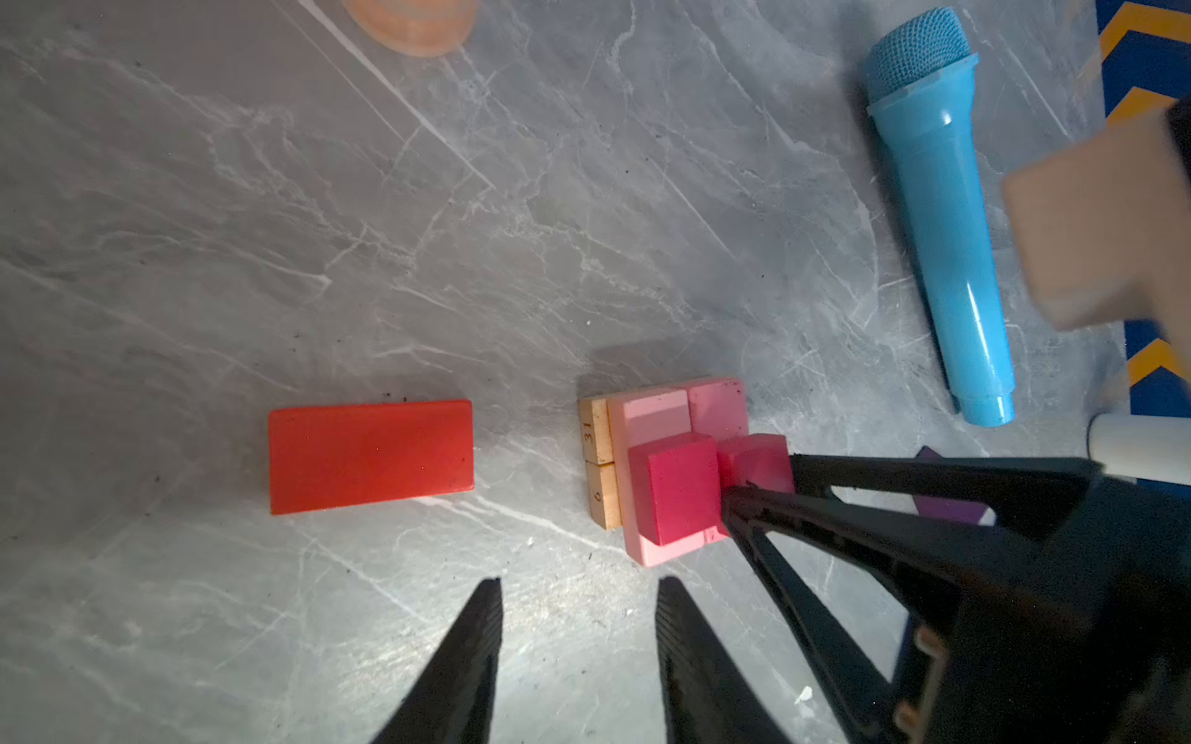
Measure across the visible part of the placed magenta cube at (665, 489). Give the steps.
Actual span ~ 3.1 cm
Opposite edges: (634, 493), (719, 483)
Span in the image = sqrt((719 - 634)**2 + (493 - 483)**2) = 86 px
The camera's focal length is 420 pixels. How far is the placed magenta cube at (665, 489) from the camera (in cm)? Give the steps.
Depth = focal length * actual span / span in the image = 420 * 3.1 / 86 = 15.1 cm
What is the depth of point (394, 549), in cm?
15.2
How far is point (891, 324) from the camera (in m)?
0.27
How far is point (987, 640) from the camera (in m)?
0.08
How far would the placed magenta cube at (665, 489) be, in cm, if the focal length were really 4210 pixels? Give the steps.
Depth = focal length * actual span / span in the image = 4210 * 3.1 / 86 = 151.8 cm
